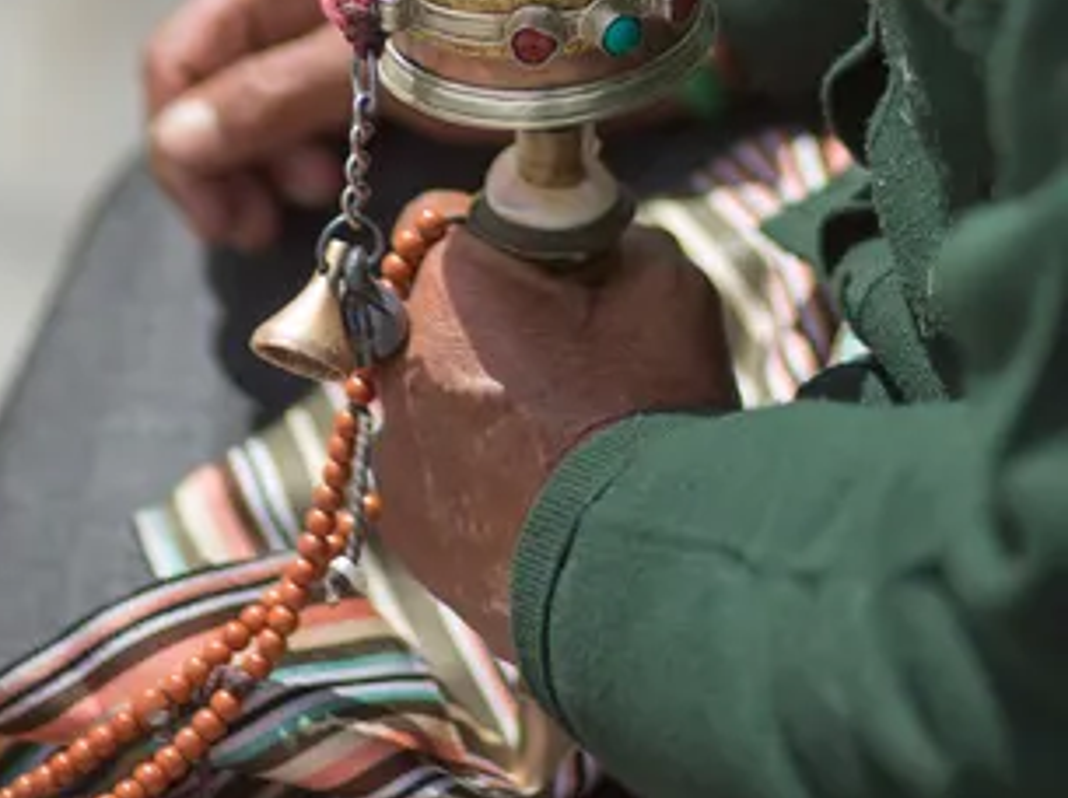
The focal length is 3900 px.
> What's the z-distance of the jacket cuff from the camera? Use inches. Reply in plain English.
Somewhere near 35.6 inches.
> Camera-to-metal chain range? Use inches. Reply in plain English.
About 37.7 inches from the camera.
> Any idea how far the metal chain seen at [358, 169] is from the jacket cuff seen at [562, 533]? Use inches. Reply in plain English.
Approximately 4.3 inches.
